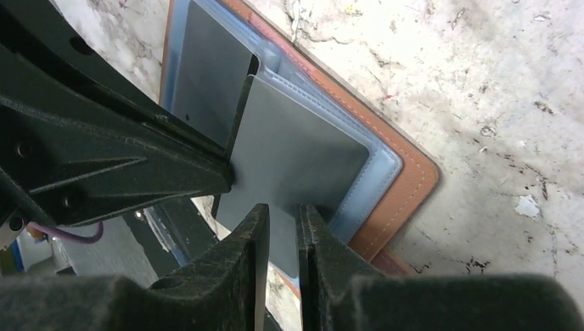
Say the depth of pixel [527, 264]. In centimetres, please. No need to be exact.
10 cm.
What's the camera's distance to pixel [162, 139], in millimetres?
149 mm.
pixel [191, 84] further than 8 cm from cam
Yes.
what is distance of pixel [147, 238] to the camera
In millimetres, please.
327 mm.
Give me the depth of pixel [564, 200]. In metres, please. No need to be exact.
0.09 m.
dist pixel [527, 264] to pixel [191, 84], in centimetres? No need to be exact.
16 cm.
